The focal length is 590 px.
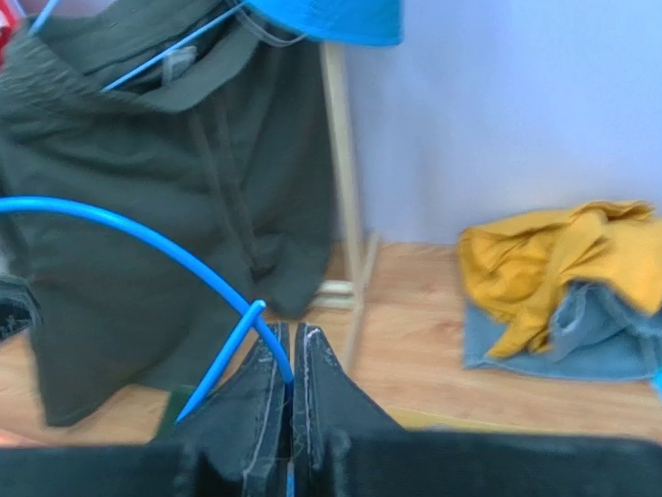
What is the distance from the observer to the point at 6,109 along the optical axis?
0.43m

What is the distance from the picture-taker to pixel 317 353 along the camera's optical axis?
0.12 m

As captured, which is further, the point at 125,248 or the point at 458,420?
the point at 458,420

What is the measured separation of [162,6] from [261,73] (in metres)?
0.12

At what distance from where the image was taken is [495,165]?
0.75 meters

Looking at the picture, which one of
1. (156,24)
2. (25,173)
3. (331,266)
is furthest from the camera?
(331,266)

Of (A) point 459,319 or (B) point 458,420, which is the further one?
(A) point 459,319

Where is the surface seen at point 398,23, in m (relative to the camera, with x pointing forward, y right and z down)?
(0.498, 0.055, -0.187)

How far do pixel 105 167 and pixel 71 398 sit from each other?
0.29 metres

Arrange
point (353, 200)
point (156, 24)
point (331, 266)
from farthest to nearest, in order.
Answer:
point (331, 266) → point (353, 200) → point (156, 24)

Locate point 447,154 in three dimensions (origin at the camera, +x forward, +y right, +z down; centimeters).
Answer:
(75.1, 14.5, -11.7)

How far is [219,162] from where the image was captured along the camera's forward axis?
0.60 meters

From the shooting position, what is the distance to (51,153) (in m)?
0.48

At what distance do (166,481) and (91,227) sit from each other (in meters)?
0.53

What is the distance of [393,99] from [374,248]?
21.6 centimetres

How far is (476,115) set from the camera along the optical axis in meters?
0.70

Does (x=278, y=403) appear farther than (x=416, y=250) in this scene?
No

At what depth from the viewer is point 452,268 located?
0.82 metres

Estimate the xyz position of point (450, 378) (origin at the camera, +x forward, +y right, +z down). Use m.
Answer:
(0.698, 0.140, 0.153)

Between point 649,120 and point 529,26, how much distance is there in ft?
0.57

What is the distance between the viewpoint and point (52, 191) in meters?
0.47

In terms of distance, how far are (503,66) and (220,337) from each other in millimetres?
447

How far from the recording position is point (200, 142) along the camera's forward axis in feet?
1.89
